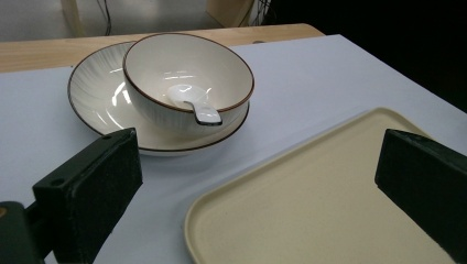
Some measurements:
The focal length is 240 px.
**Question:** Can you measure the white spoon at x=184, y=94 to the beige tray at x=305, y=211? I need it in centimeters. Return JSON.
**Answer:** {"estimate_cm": 16.7}

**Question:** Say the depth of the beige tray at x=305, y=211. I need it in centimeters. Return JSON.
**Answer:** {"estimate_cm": 22.4}

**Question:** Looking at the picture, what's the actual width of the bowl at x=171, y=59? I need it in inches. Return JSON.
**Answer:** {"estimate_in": 4.2}

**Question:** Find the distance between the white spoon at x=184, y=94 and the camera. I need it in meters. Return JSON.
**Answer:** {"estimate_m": 0.249}

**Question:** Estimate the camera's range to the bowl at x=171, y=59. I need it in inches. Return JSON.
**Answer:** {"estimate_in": 9.7}

